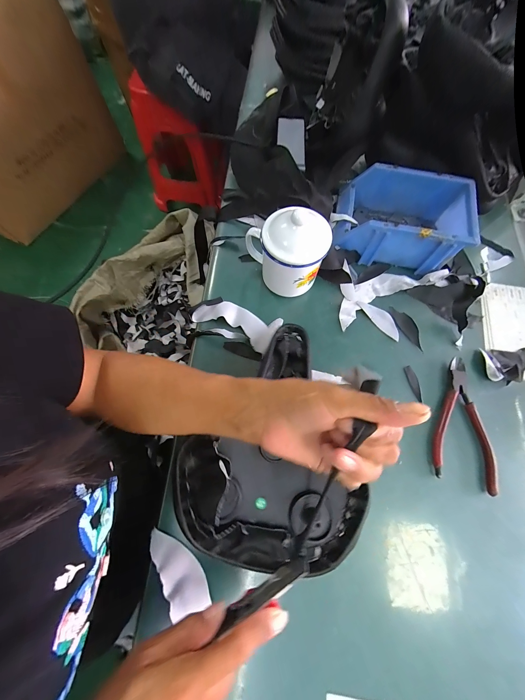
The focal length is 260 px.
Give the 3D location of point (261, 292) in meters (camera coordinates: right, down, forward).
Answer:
(-0.001, -0.087, 0.388)

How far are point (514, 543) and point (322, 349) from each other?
0.994 ft

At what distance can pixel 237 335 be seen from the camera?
344 millimetres

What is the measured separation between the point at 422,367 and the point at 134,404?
1.168ft

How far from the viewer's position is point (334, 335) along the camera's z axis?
0.360m

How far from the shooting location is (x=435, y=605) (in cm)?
26.2

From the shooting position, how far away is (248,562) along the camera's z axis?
23.9 centimetres

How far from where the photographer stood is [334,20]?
555 millimetres

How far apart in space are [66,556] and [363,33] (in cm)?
65.0

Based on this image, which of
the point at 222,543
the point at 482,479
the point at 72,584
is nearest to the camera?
the point at 72,584

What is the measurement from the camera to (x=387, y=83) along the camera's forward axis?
371 mm

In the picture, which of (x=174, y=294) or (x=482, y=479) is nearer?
(x=482, y=479)

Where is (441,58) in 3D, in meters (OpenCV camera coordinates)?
(0.226, -0.367, 0.322)

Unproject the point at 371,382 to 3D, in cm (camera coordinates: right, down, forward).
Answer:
(7.9, 2.4, 18.5)

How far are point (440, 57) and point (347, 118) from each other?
11.7 centimetres

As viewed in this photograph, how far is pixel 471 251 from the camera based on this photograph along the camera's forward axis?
41.1cm

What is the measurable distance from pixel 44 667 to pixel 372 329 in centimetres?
40.7

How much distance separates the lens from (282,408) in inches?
7.48

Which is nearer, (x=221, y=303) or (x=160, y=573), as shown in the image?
(x=160, y=573)

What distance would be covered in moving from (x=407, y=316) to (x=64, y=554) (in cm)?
43.5

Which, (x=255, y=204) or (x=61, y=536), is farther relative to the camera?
(x=255, y=204)

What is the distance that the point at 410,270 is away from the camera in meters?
0.403

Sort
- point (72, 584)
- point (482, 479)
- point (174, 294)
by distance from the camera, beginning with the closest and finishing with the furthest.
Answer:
point (72, 584) → point (482, 479) → point (174, 294)
